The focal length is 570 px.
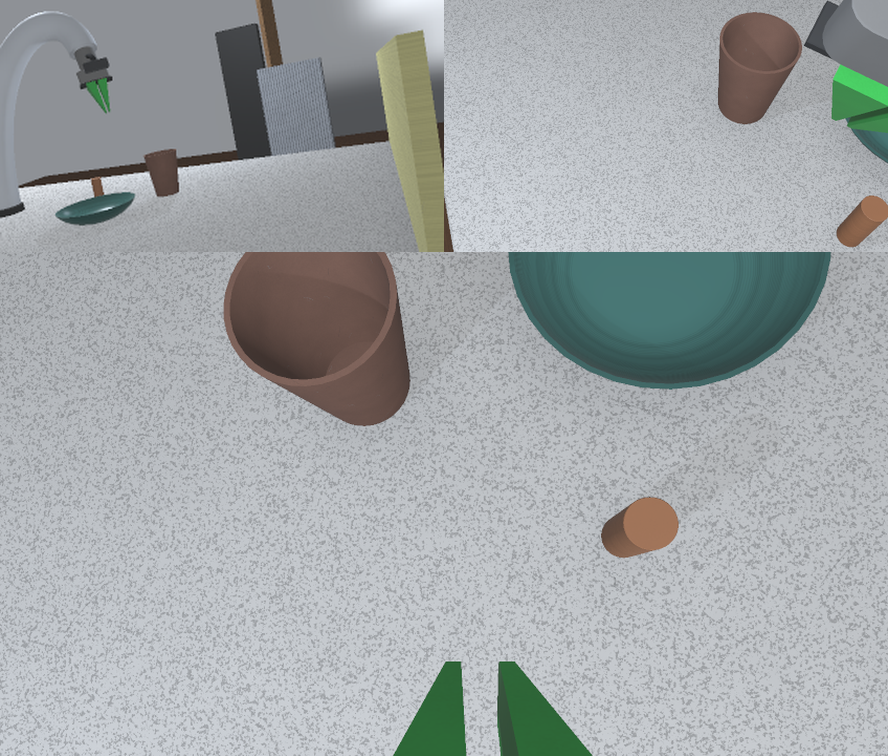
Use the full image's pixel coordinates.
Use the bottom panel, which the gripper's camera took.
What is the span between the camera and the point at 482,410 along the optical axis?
1.109 feet

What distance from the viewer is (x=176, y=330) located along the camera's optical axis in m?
0.370

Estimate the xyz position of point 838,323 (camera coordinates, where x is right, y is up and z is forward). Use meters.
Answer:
(0.224, 0.102, 0.322)

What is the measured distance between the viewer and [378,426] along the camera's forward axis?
1.128ft

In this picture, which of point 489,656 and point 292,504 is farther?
point 292,504

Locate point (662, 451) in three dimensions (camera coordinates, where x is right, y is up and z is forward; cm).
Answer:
(12.4, 3.0, 32.2)

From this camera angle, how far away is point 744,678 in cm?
30.0

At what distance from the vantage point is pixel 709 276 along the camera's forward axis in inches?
13.00

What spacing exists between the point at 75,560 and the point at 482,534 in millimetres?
254

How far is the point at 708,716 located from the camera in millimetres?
299

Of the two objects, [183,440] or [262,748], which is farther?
[183,440]

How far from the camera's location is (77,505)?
35.9 centimetres

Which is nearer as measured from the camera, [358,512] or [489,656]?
[489,656]

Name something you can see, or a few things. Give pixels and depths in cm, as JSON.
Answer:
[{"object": "bowl", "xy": [668, 309], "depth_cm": 33.0}, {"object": "cylinder", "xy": [640, 528], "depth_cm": 25.5}, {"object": "cup", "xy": [322, 329], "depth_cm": 32.5}]

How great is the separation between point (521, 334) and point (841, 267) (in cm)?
18.6

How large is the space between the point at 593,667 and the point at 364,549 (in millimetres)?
145

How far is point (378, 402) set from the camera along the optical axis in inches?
11.96

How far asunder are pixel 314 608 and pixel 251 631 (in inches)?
1.56
